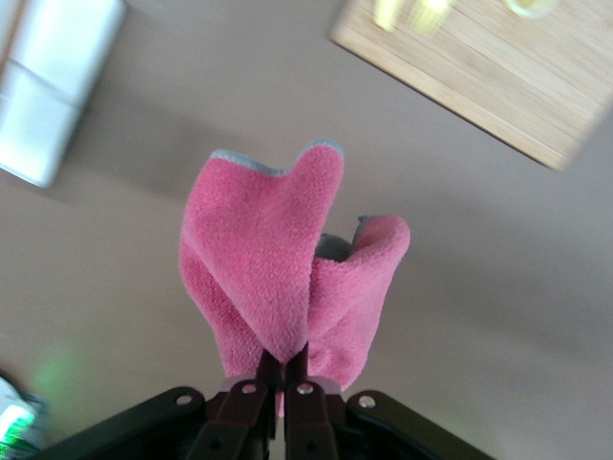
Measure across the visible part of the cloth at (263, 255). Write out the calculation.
Physical span: about 9.4 cm
Edge pixels: (180, 247), (393, 270)
Span in pixels = sqrt((393 - 180)^2 + (270 - 247)^2) = 214 px
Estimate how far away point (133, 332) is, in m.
0.547
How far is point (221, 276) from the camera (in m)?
0.147
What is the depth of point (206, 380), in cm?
59.2
